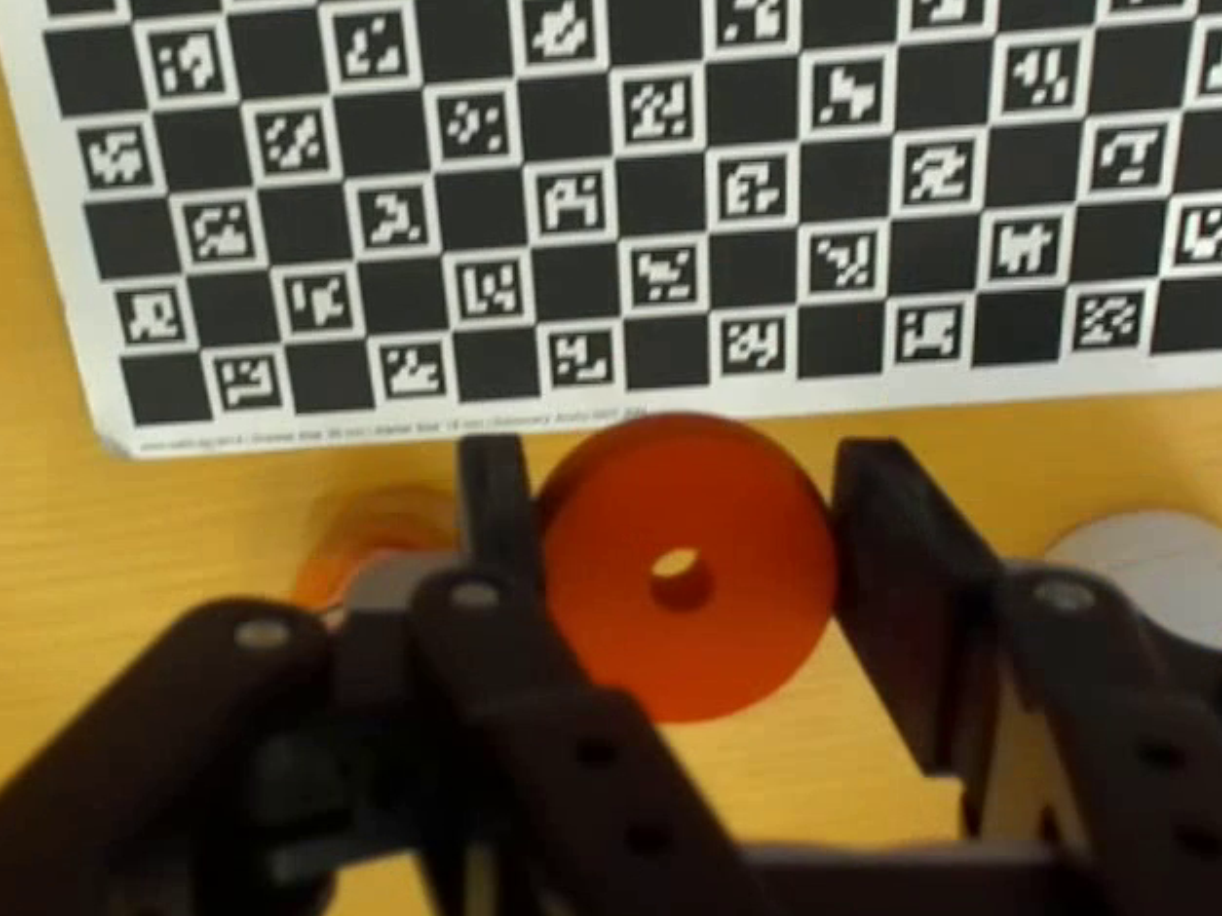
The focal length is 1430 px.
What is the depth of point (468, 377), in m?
0.341
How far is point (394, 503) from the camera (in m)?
0.365
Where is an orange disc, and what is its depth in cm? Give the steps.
Location: (685, 517)
Edge pixels: (649, 419), (730, 712)
Apparent size = √((730 − 649)² + (712 − 419)²) = 304 px
Actual size ≈ 3.6 cm
Distance from the camera = focal length × actual size ÷ apparent size = 1430 × 3.6 ÷ 304 = 16.9 cm
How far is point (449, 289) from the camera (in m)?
0.330
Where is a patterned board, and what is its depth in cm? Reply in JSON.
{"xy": [694, 16], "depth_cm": 29.8}
